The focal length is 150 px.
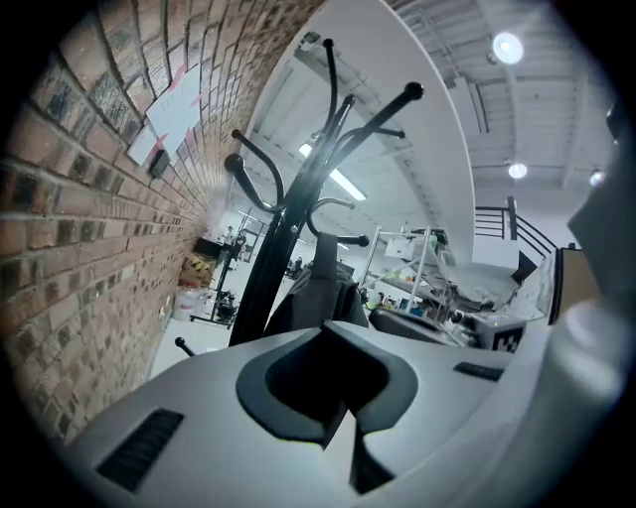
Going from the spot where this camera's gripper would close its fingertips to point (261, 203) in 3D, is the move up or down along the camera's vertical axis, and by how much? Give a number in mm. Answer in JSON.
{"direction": "up", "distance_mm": 115}

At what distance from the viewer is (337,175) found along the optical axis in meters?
1.792

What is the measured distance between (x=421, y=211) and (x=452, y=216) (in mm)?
554

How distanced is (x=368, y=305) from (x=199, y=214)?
2197 millimetres

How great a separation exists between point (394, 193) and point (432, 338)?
8.885ft

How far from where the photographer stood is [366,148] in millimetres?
1649

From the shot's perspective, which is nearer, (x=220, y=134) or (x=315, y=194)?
(x=315, y=194)

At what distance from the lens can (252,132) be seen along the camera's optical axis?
73.93 inches

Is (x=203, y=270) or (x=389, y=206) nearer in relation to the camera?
(x=203, y=270)

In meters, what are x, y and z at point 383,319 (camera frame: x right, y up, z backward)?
(0.071, -0.077, -0.152)

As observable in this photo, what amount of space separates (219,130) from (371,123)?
1058 millimetres

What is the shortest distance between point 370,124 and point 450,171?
2.084 meters

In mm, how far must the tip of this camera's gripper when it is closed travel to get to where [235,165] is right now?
174

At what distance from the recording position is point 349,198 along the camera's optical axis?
3.107 m

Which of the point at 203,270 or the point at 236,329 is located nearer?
the point at 236,329

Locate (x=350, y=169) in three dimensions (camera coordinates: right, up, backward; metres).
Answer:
(0.488, 1.312, -2.174)

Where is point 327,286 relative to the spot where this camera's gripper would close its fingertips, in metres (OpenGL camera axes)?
(0.001, 0.016, -0.050)

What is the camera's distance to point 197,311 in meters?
1.629

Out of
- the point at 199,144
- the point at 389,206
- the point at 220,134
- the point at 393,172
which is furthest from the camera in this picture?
the point at 389,206

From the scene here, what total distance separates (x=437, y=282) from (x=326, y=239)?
3340 mm

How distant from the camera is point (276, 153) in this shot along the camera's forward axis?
220.0 cm

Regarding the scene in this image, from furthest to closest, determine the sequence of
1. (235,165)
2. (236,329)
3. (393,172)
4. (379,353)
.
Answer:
(393,172) → (236,329) → (235,165) → (379,353)

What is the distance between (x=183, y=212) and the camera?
85.4cm

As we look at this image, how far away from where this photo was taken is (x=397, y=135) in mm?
296

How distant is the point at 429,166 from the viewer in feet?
4.747

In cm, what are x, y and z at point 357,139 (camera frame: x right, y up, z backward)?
(4.7, 14.1, -15.9)

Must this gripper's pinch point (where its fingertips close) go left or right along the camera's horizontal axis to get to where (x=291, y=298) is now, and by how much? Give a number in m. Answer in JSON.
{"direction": "left", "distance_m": 0.037}
